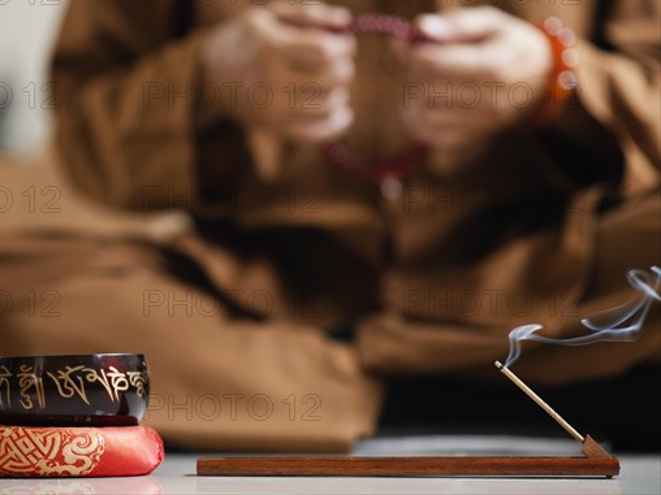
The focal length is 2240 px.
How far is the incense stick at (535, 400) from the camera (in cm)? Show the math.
Opposite edges: (495, 361), (584, 442)
Real size ~ 6.3 cm
Apparent size = sqrt((584 - 495)**2 + (442 - 361)**2) = 120 px
Distance from the camera = focal length * real size / apparent size = 2240 * 6.3 / 120 = 117.6 cm
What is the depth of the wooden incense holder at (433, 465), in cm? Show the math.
Opposite edges: (197, 459), (617, 459)
Real size ~ 22.3 cm
Apparent size = 617 - 197 = 420 px
Distance from the camera = focal length * real size / apparent size = 2240 * 22.3 / 420 = 118.9 cm
